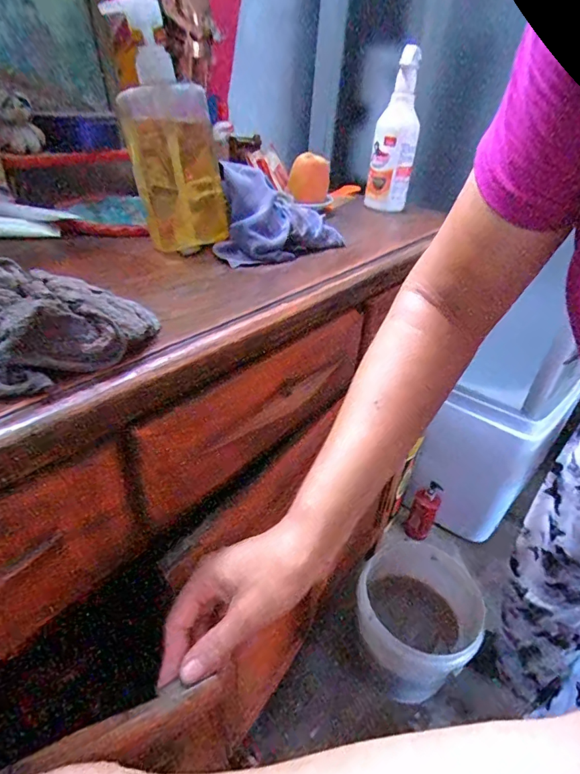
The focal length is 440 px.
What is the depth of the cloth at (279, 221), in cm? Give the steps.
Edges: (213, 246), (344, 246)
Actual size ~ 15.7 cm
Size in the image = 344 - 213 = 131 px
Distance from the camera = focal length * actual size / size in the image = 440 * 15.7 / 131 = 52.7 cm
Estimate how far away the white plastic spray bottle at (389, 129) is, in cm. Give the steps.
Edges: (414, 44), (381, 211)
Actual size ~ 27.6 cm
Size in the image = sqrt((414 - 381)**2 + (211 - 44)**2) = 170 px
Distance from the camera = focal length * actual size / size in the image = 440 * 27.6 / 170 = 71.4 cm
